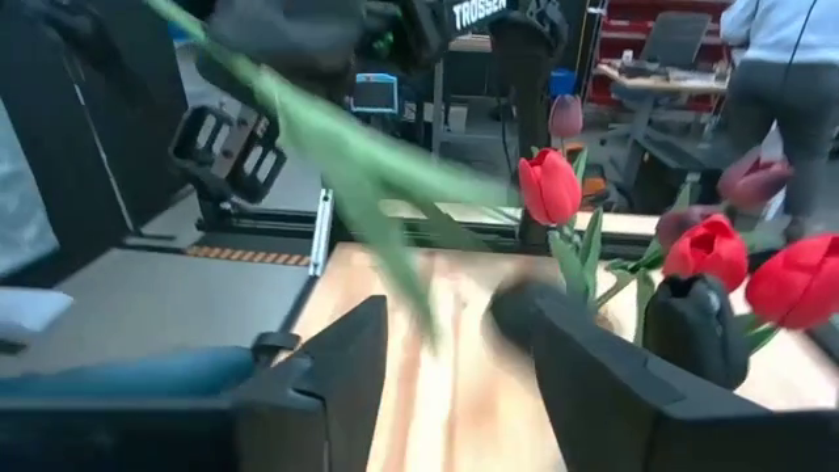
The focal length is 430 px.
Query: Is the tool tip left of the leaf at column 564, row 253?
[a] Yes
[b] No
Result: [a]
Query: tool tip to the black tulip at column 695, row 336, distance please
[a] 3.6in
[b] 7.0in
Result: [a]
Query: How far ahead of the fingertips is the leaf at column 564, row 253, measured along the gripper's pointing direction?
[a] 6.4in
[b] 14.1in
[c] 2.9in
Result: [a]
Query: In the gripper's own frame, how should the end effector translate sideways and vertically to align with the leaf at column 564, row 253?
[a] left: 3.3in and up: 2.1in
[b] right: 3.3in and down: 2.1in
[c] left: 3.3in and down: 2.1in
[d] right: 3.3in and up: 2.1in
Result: [b]
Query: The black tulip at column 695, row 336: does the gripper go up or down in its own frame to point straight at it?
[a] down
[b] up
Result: [a]
